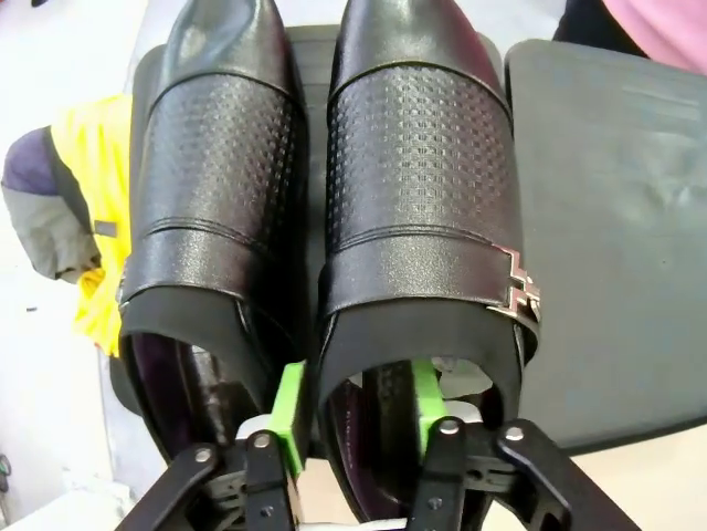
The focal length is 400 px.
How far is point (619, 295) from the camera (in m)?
0.204
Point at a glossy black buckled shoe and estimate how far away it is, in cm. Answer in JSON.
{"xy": [425, 238], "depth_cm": 12.4}
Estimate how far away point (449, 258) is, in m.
0.122
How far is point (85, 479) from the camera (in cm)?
131.7
